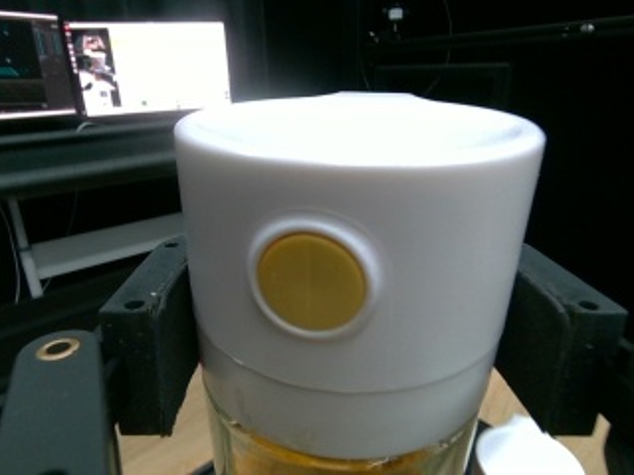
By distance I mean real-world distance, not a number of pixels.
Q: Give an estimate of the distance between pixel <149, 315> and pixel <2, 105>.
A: Around 205.8 cm.
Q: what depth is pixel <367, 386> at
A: Around 6.4 cm.
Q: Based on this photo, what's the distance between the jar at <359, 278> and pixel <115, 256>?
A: Around 161.3 cm.
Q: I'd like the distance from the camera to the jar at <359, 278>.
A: Around 5.7 cm.
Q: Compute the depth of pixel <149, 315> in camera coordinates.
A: Around 6.7 cm.
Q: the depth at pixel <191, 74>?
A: Around 203.7 cm.
